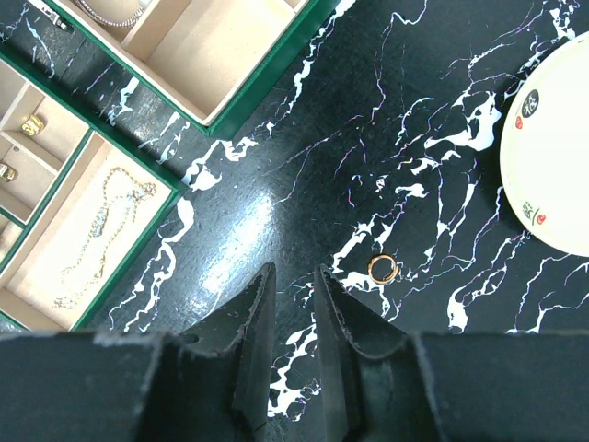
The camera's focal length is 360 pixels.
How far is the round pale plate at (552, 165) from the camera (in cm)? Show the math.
Physical size ≈ 12.0 cm
Edge pixels: (544, 60), (544, 242)
Apparent size = 242 − 60 = 182 px
Distance from the camera = focal length × physical size ÷ apparent size = 360 × 12.0 ÷ 182 = 23.7 cm
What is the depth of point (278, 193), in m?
0.261
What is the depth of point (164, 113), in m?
0.250
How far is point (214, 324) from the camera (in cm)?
8.6
